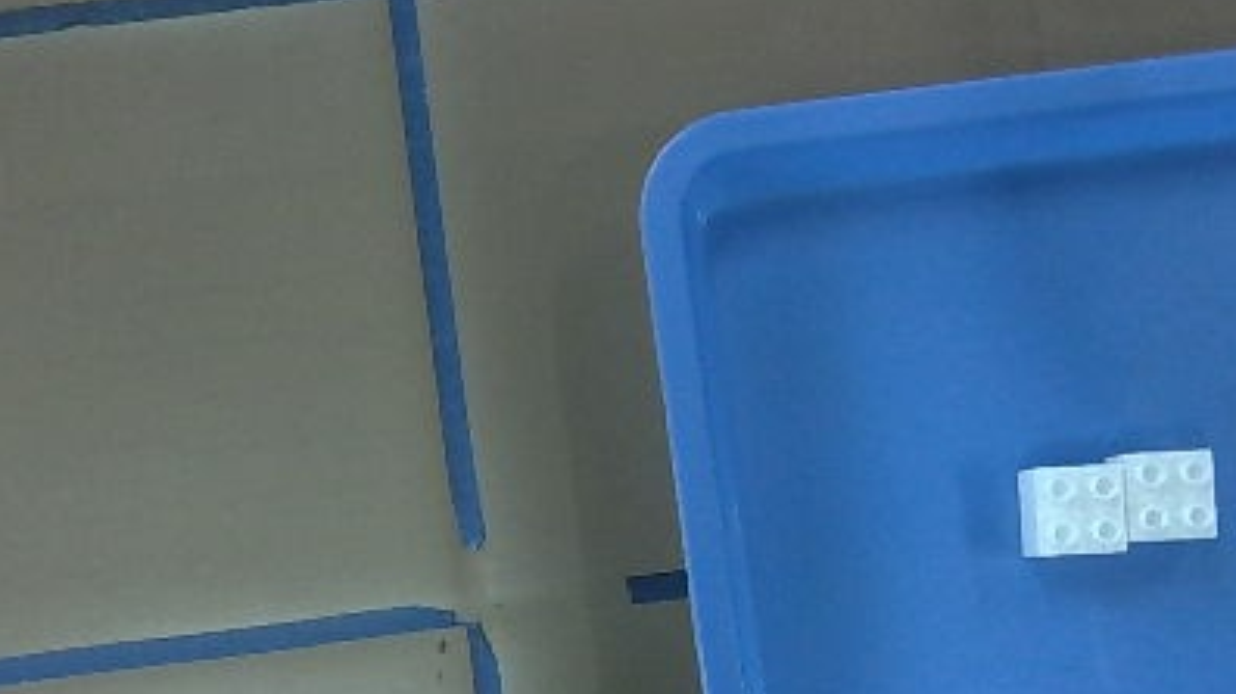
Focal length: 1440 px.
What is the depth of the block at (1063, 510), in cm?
50.8
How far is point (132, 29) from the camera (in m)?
0.54
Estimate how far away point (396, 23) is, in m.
0.54
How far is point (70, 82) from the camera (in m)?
0.54
